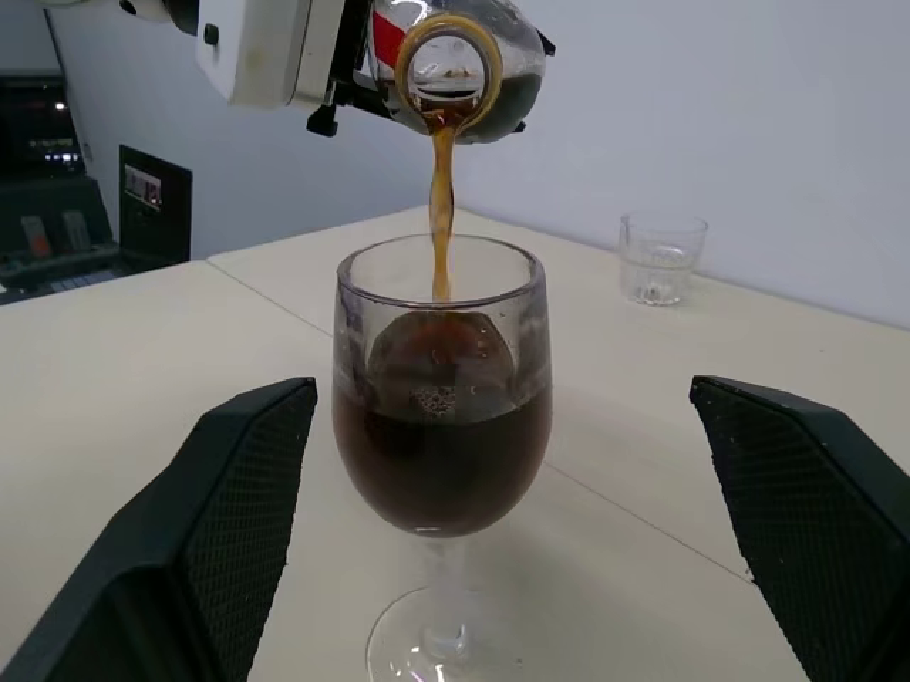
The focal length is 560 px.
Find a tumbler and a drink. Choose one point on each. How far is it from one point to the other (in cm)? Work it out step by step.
Tumbler: pixel (659, 256), depth ≈ 53.8 cm
Drink: pixel (440, 215), depth ≈ 17.6 cm
Gap in the image plane ≈ 21.0 cm
Depth gap = 53.8 - 17.6 = 36.2 cm
Total distance = √(gap in the image plane² + depth gap²) = √(21.0² + 36.2²) = 41.9 cm
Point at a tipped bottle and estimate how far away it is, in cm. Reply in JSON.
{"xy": [458, 63], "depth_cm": 14.4}
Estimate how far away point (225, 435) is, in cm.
7.2
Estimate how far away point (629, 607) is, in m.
0.25
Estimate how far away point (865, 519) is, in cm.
6.2
